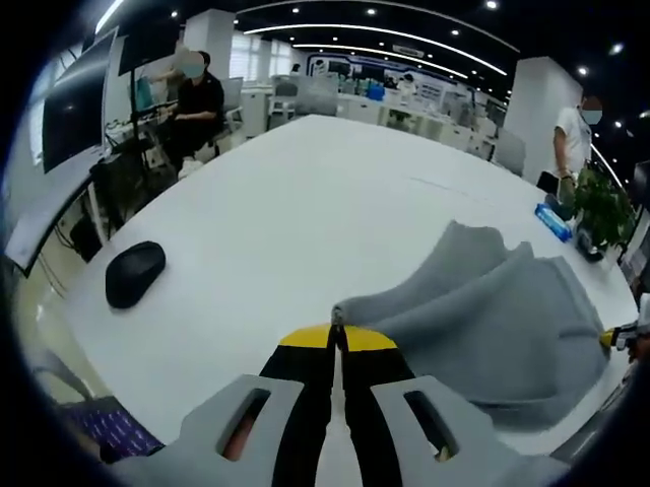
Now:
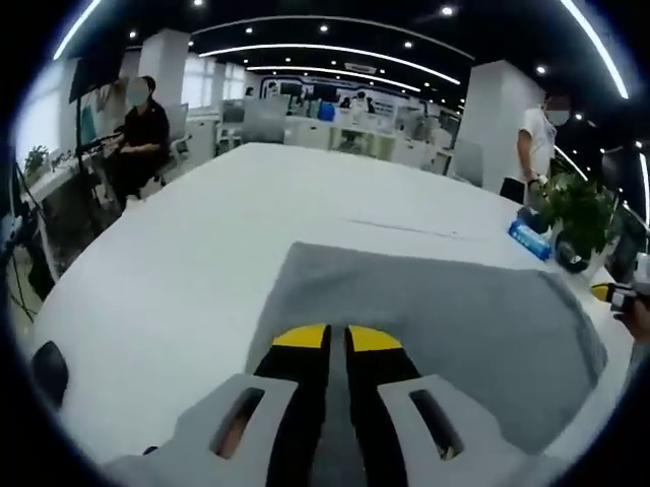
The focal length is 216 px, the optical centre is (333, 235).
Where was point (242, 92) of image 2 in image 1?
[288, 68]
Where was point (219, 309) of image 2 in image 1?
[324, 215]
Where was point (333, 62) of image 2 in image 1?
[381, 43]
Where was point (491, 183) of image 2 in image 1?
[529, 174]
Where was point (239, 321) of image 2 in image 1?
[340, 221]
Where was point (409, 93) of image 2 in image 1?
[457, 79]
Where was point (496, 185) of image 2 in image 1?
[534, 177]
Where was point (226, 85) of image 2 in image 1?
[273, 61]
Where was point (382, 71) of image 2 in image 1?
[430, 56]
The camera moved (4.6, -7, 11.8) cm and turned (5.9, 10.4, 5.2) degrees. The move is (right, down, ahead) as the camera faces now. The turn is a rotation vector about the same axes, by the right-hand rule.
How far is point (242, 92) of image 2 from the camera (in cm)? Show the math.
Match in image 1: (288, 68)
Lens distortion: too large to triangulate
Depth ≈ 506.8 cm
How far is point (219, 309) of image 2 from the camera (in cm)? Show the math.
Match in image 1: (324, 215)
Lens distortion: too large to triangulate
Depth ≈ 18.9 cm
